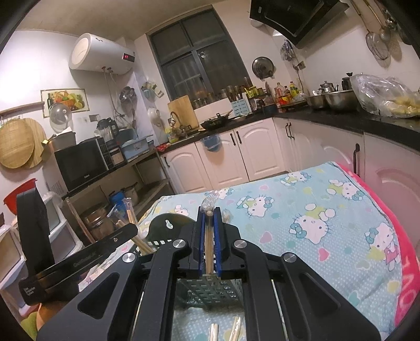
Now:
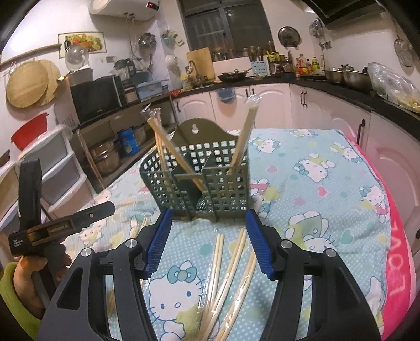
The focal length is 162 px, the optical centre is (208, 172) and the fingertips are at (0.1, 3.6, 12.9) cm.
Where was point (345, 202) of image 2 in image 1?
[350, 260]
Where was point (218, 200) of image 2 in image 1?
[205, 296]
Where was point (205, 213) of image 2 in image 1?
[197, 304]
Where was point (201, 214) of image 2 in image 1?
[193, 304]
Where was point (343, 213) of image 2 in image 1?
[348, 277]
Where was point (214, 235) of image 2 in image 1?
[208, 325]
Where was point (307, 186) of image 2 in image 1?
[306, 252]
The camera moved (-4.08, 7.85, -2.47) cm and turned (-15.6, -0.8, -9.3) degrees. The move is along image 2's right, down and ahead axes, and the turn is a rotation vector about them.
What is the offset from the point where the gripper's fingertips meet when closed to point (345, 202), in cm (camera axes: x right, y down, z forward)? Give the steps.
Same point in image 1: (350, 260)
Lens distortion: too large to triangulate
Estimated depth ≈ 21.6 cm
Right of the camera ≈ 25.4 cm
Down from the camera ≈ 5.6 cm
Offset = (right, down, depth) − fingertips = (25.4, 5.6, 21.6) − (0.1, 3.6, 12.9) = (25.3, 2.0, 8.7) cm
Is that point where the fingertips would close? no
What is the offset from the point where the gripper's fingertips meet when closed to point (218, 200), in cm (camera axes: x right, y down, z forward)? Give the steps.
Same point in image 1: (205, 296)
Lens distortion: too large to triangulate
Estimated depth ≈ 25.1 cm
Right of the camera = (x − centre x) × depth / focal length = (218 − 208) × 25.1 / 162 = 1.5 cm
Down from the camera = (y − centre y) × depth / focal length = (200 − 172) × 25.1 / 162 = 4.3 cm
Offset = (right, down, depth) − fingertips = (1.5, 4.3, 25.1) − (0.1, 3.6, 12.9) = (1.4, 0.7, 12.2) cm
Is that point where the fingertips would close? no
